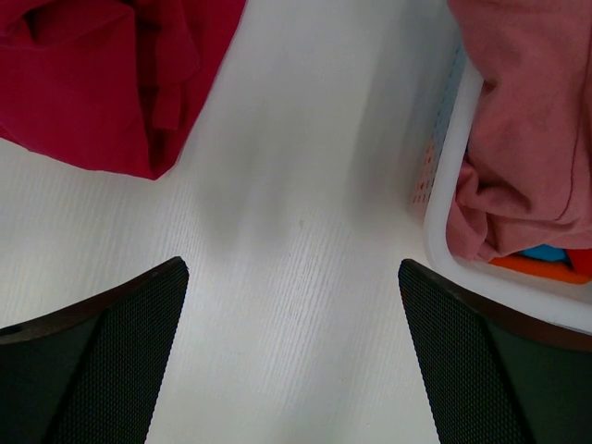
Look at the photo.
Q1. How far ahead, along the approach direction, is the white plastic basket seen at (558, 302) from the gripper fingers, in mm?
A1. 26 mm

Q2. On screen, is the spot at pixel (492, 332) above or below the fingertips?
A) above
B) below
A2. B

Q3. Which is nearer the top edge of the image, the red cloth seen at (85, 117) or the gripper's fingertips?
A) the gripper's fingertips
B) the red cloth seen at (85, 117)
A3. B

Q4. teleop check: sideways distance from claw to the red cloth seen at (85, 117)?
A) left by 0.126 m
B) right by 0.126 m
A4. A

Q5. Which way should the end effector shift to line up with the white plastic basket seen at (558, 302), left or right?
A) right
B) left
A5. A

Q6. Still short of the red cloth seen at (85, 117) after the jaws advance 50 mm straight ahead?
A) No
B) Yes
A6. B

